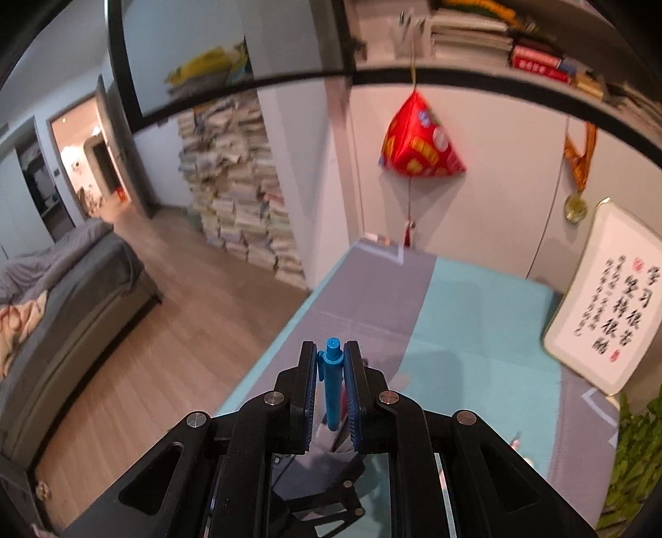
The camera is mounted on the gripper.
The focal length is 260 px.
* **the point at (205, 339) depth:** 41.6 inches.
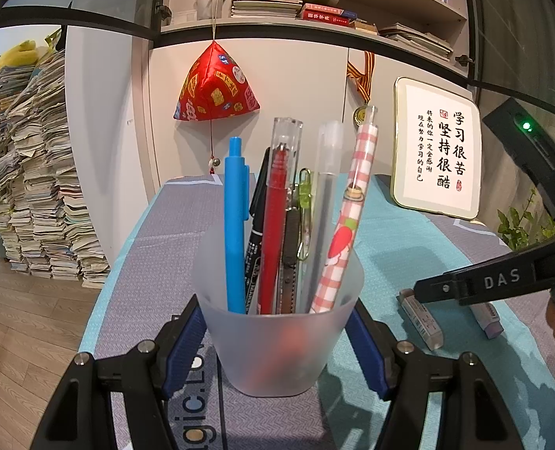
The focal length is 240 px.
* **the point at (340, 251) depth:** 3.9 inches.
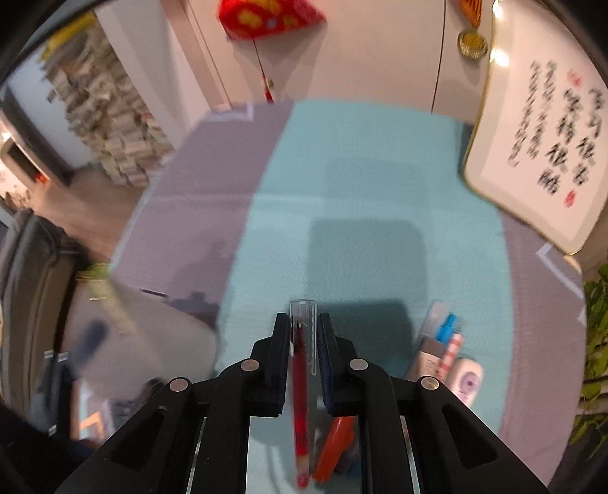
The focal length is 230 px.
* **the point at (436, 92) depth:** 13.6 inches.
